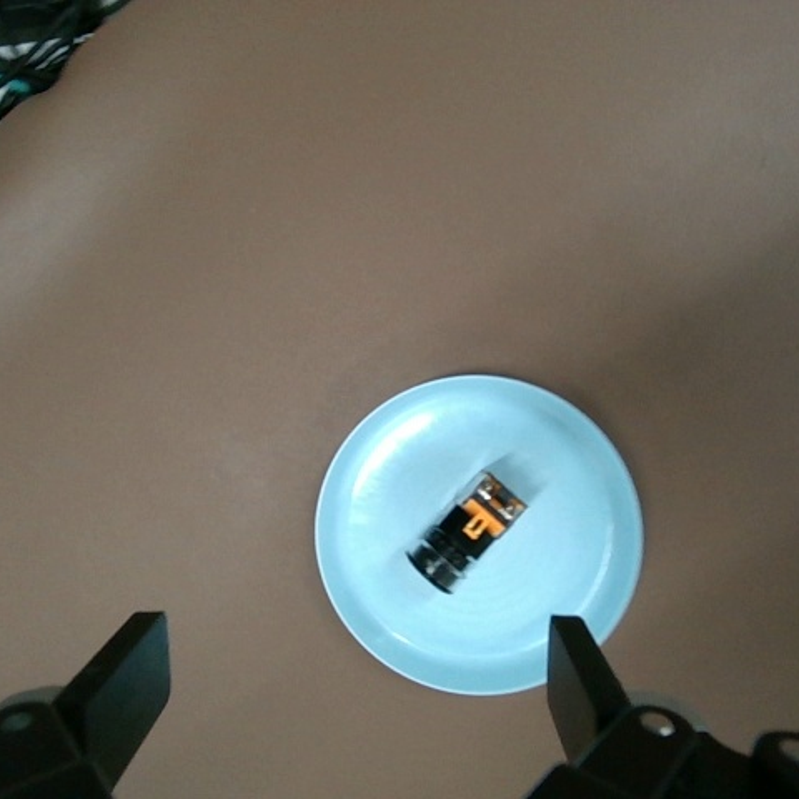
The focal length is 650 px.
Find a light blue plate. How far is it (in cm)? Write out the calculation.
Location: (570, 558)
Edges: (346, 626), (608, 440)
Apparent size = sqrt((608 - 346)^2 + (626 - 440)^2) = 321 px
True size: about 18.6 cm
Distance from the camera = focal length * true size / apparent size = 650 * 18.6 / 321 = 37.7 cm
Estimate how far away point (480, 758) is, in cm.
39.1
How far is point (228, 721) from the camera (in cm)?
40.9
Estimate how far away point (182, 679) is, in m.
0.411
